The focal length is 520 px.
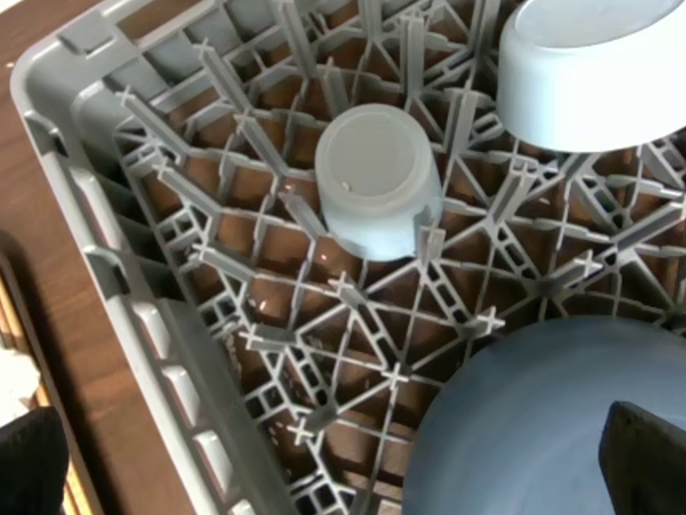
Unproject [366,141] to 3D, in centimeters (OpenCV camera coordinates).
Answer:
(1.2, -5.6, 25.2)

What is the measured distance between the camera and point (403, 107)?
0.357 m

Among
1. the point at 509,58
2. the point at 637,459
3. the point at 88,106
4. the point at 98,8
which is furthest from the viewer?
the point at 88,106

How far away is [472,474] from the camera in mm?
226

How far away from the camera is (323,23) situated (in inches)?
14.84

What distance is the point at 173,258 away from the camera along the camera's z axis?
1.159ft

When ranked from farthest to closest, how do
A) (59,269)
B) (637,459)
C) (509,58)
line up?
(59,269)
(509,58)
(637,459)

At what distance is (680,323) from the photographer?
29.8 centimetres

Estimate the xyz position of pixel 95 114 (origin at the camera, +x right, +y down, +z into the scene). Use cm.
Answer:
(-17.0, -9.8, 35.3)

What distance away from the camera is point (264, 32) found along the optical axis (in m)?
0.378

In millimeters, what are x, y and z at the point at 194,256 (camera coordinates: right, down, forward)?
(-102, -1, 355)

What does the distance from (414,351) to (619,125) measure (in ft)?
0.550

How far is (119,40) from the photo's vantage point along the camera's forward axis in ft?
1.054

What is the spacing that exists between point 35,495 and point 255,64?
351 mm

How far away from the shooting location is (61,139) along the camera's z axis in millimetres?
309

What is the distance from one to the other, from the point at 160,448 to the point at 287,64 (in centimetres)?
27.8

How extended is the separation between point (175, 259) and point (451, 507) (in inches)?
9.17

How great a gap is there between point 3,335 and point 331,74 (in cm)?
29.5

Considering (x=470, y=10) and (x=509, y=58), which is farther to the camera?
(x=470, y=10)

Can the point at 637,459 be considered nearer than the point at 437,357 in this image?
Yes

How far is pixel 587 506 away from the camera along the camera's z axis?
21.1cm

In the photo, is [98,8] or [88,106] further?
[88,106]

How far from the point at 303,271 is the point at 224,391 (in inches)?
3.53
